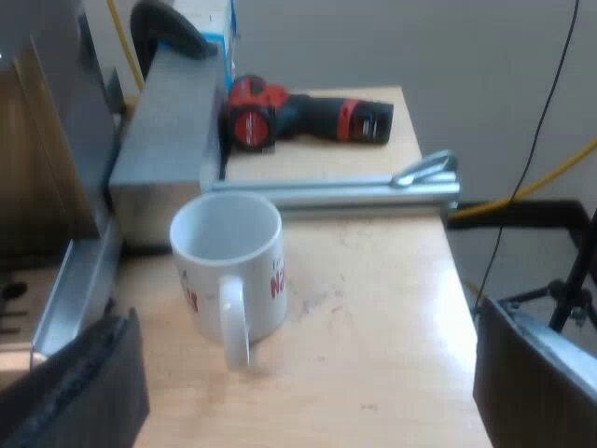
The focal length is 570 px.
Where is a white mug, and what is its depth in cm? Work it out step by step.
Pixel: (225, 233)
Edge pixels: (223, 192), (235, 368)
Size in the image = sqrt((235 - 223)^2 + (368 - 192)^2) = 176 px
Real size: about 13.6 cm
Distance from the camera = focal length * real size / size in the image = 570 * 13.6 / 176 = 44.0 cm
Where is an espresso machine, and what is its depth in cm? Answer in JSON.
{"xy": [59, 130], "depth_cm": 40.6}
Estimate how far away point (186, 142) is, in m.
0.530
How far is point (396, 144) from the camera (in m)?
0.658
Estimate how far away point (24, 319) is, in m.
0.404
